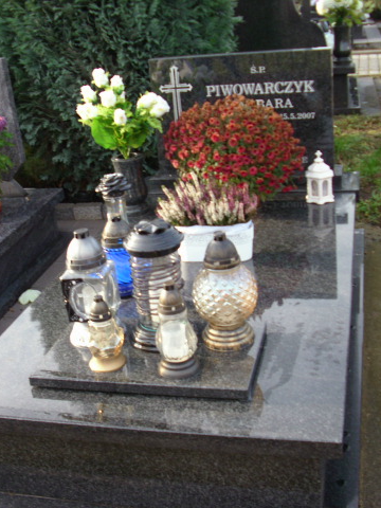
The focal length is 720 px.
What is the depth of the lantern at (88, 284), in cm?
191.0
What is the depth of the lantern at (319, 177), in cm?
301.0
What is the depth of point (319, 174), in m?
2.955
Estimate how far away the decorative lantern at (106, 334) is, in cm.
186.7
